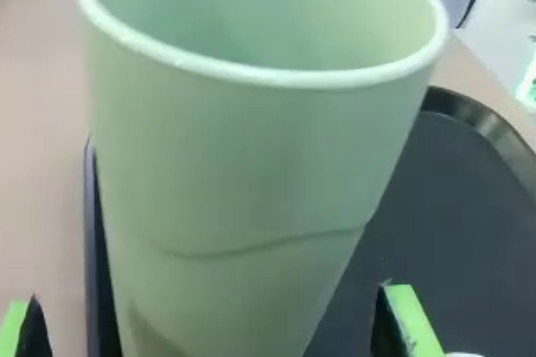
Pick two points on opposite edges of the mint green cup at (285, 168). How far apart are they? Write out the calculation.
Real size ≈ 7.1 cm
Opposite edges: (99, 189), (397, 156)
Size in the image = √((397 − 99)² + (189 − 156)²) = 300 px
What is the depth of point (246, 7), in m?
0.183
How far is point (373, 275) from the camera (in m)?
0.269
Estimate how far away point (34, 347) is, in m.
0.123
